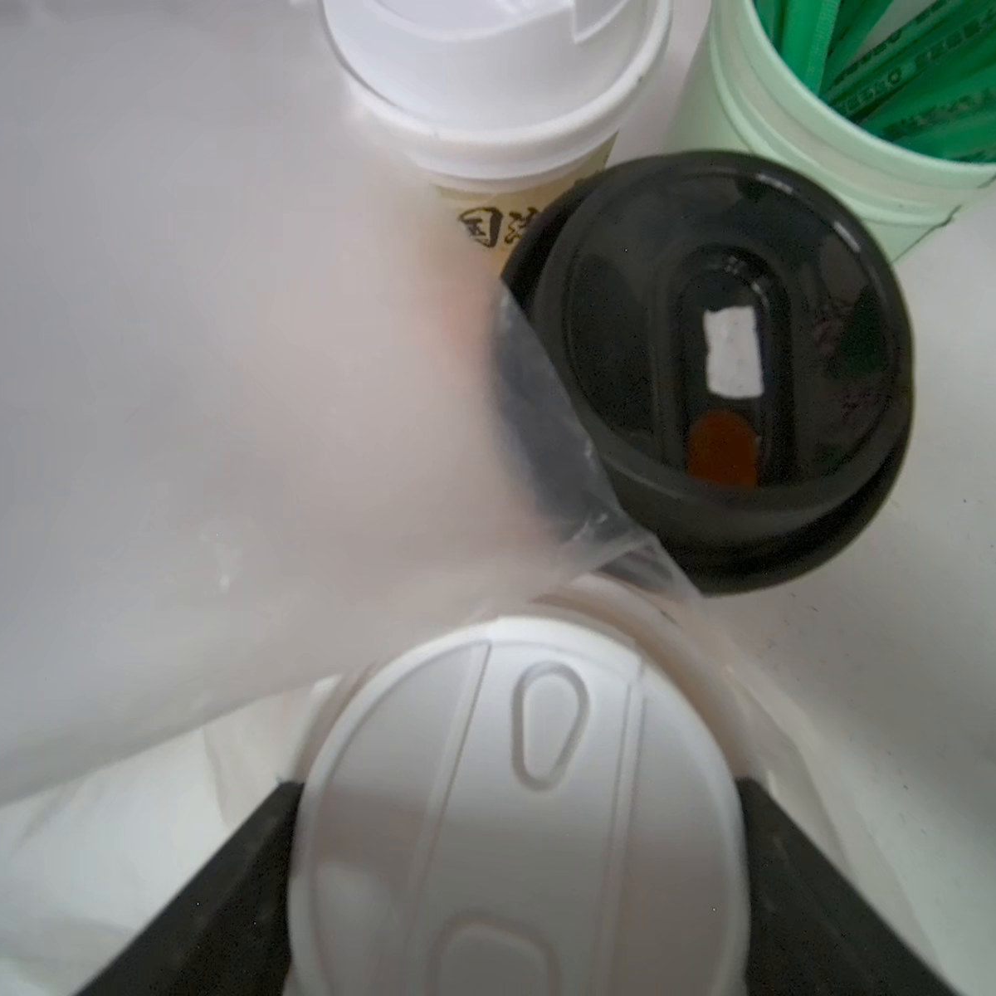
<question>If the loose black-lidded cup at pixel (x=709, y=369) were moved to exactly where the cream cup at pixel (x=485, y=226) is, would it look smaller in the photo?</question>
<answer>yes</answer>
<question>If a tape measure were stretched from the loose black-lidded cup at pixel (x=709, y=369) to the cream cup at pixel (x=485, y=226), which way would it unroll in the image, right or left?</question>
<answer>left</answer>
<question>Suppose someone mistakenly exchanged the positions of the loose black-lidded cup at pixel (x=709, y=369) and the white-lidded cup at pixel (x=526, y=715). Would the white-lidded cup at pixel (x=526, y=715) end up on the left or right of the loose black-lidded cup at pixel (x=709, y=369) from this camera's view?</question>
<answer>right</answer>
